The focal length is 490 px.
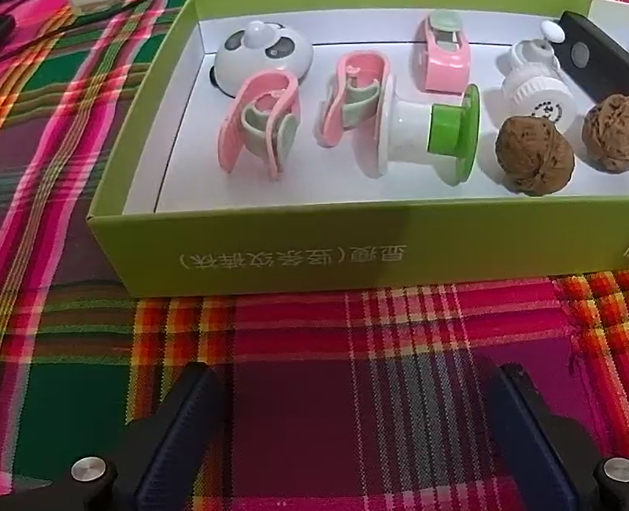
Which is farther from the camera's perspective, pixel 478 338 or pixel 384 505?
pixel 478 338

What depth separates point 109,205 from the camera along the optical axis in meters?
0.122

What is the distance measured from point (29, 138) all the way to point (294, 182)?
0.463 ft

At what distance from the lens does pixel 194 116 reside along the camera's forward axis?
0.630 ft

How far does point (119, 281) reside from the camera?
0.145 m

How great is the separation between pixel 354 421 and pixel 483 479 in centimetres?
3.5

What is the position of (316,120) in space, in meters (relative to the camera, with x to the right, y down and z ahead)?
(0.000, -0.053, 0.186)

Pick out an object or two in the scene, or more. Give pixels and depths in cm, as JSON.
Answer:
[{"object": "shallow green tray", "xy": [416, 252], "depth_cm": 12.2}, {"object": "small pink car", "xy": [442, 53], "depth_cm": 18.0}, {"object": "white round jar", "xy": [534, 90], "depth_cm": 15.4}, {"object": "panda-faced round toy", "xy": [264, 55], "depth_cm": 18.7}, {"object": "black flashlight", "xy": [597, 63], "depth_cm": 17.9}]

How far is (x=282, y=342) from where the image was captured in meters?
0.130

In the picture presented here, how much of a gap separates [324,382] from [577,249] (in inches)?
3.13

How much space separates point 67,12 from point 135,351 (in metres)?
0.302

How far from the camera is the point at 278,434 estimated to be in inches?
4.53

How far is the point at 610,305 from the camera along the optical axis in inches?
5.03

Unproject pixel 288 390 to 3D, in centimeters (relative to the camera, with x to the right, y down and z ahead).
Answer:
(-0.7, 3.5, 12.2)

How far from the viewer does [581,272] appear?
0.435 feet

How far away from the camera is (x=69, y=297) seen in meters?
0.143

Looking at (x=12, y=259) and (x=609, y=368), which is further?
(x=12, y=259)

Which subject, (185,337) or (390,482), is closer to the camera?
(390,482)
